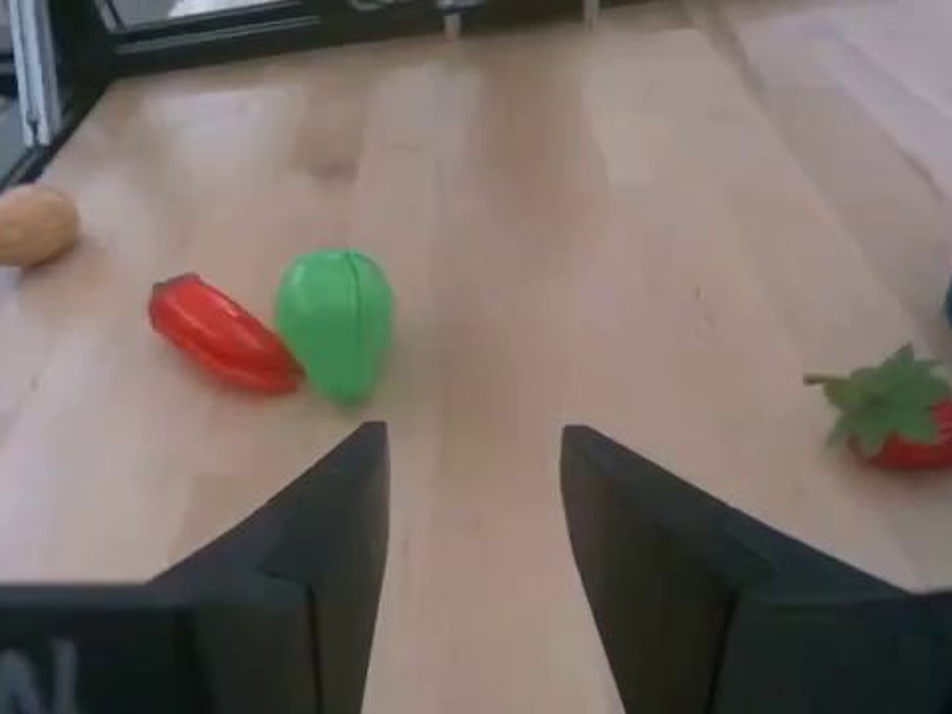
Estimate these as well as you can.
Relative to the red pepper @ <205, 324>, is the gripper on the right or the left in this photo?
right
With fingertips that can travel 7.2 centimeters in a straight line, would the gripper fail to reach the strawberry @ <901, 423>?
yes
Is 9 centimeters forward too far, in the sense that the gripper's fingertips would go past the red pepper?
no
